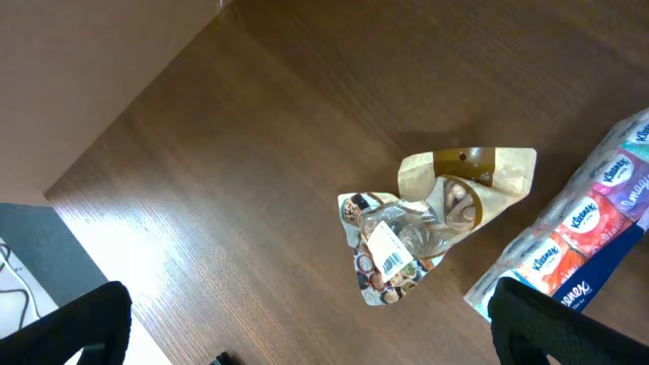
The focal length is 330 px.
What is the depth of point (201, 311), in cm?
41.3
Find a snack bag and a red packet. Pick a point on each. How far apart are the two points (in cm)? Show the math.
Snack bag: pixel (462, 183), depth ≈ 34.9 cm
Red packet: pixel (593, 223), depth ≈ 31.0 cm
Difference in the image plane ≈ 11.6 cm
Depth difference = 34.9 - 31.0 = 3.9 cm
Distance = √(difference in the image plane² + depth difference²) = √(11.6² + 3.9²) = 12.2 cm
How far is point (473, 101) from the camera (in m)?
0.411
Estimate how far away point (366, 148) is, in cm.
42.0
